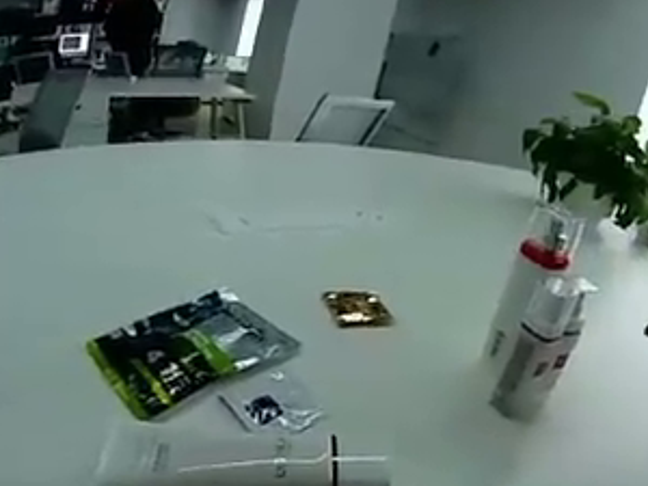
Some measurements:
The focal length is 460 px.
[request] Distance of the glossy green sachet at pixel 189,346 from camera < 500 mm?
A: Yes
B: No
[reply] A
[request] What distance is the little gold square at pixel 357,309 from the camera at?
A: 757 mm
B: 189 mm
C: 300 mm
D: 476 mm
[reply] D
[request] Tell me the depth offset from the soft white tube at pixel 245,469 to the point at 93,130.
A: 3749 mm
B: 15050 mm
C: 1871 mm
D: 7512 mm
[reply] C
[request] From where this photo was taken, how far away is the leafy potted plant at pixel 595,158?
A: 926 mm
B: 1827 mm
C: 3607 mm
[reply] A
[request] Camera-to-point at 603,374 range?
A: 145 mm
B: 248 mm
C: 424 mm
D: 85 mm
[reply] C
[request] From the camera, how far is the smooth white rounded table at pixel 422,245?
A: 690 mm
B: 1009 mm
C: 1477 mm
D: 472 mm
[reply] A
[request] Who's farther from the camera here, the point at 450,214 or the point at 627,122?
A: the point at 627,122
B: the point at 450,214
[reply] A
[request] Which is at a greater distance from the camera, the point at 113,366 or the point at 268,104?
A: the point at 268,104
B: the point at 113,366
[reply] A
